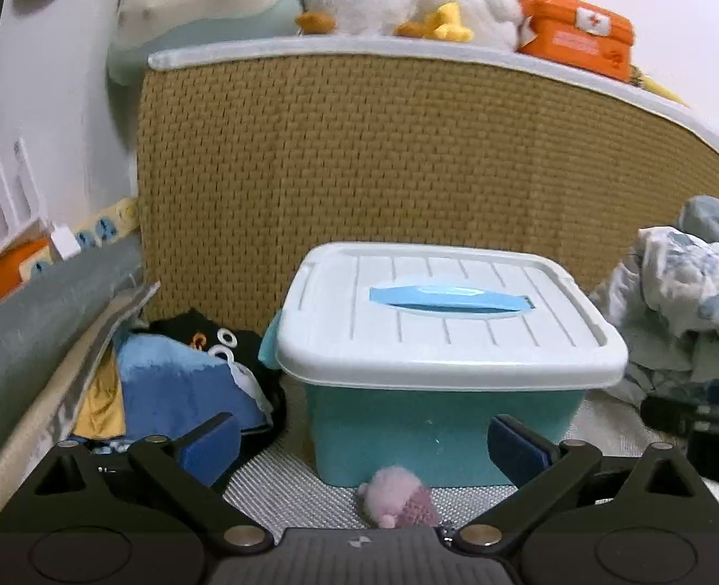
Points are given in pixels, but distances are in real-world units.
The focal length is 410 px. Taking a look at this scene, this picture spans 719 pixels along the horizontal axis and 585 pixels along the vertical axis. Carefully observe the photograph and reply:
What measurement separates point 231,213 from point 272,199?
59mm

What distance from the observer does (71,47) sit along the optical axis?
434 millimetres

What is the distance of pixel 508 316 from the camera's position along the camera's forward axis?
0.305 metres

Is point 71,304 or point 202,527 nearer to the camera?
point 202,527

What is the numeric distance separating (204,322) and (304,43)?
1.233 ft

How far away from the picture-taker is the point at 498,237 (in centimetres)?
52.5

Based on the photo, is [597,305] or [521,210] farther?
[521,210]

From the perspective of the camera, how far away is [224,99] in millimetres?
465

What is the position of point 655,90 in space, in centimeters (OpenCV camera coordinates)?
(56.1, -39.8, 54.7)

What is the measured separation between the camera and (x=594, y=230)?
0.524 m

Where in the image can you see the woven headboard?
[423,172]

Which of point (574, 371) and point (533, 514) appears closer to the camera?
point (533, 514)

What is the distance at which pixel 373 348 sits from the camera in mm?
257

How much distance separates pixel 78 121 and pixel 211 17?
0.258 m

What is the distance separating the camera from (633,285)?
406 millimetres

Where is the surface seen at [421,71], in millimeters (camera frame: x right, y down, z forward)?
(79, -287, 465)

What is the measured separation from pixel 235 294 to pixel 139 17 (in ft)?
1.531

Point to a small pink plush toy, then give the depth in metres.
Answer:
(399, 495), 0.282 metres

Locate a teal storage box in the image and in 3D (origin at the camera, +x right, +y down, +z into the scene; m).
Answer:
[438,428], at (0.061, 0.104, 0.296)

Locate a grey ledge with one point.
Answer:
(17,347)

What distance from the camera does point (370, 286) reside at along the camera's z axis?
13.35 inches

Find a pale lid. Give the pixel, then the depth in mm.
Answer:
(444, 313), 305 mm
